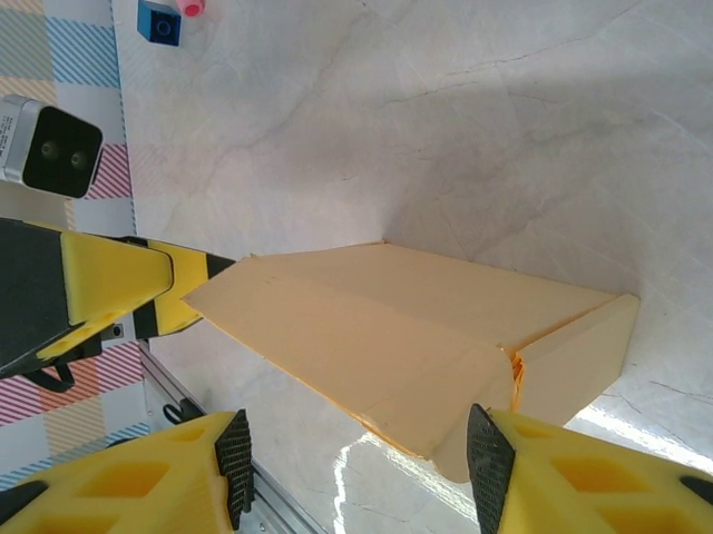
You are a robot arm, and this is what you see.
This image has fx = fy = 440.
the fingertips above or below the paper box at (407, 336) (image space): below
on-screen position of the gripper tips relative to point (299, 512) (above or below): above
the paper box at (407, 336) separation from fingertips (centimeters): 5.8
